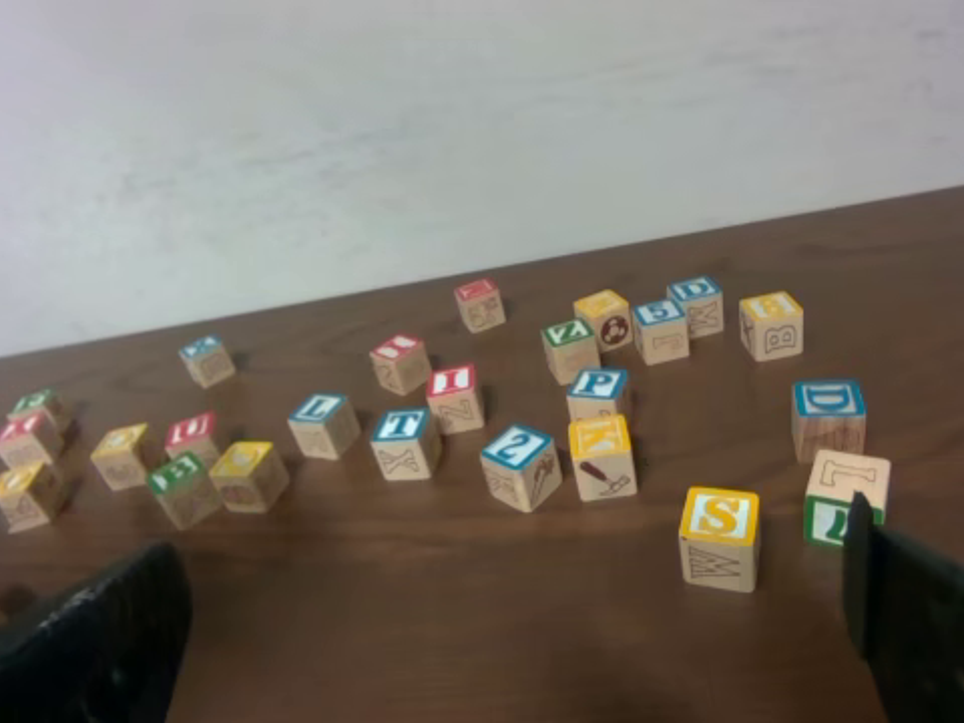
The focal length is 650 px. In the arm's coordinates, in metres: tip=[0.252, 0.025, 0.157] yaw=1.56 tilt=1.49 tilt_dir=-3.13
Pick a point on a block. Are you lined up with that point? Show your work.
Block: at (721, 511)
Where the gripper would land, going straight down: below the image
Gap right in the image: about 0.061 m
Gap up in the image: about 0.144 m
Image right, in the arm's axes = (cos(yaw), sin(yaw)) = (cos(1.56), sin(1.56)) = (0.011, 1.000)
Image up, in the arm's axes = (-sin(yaw), cos(yaw)) = (-1.000, 0.011)
Move = gap right * image right + gap up * image up = 0.061 * (0.011, 1.000) + 0.144 * (-1.000, 0.011) = (-0.143, 0.063) m
New position = tip + move = (0.252, 0.025) + (-0.143, 0.063) = (0.109, 0.088) m
Distance to move = sqrt((-0.143)^2 + 0.063^2) = 0.156 m
Lined up (within 0.02 m)? 0.156 >= 0.02, so no
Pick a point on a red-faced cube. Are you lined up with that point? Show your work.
Red-faced cube: at (454, 398)
Where the gripper would land, going straight down: below the image
Gap right in the image: about -0.065 m
Gap up in the image: about 0.272 m
Image right, in the arm's axes = (cos(yaw), sin(yaw)) = (cos(1.56), sin(1.56)) = (0.011, 1.000)
Image up, in the arm's axes = (-sin(yaw), cos(yaw)) = (-1.000, 0.011)
Move = gap right * image right + gap up * image up = -0.065 * (0.011, 1.000) + 0.272 * (-1.000, 0.011) = (-0.273, -0.062) m
New position = tip + move = (0.252, 0.025) + (-0.273, -0.062) = (-0.021, -0.037) m
Distance to move = sqrt((-0.273)^2 + (-0.062)^2) = 0.280 m
Lined up (within 0.02 m)? 0.280 >= 0.02, so no
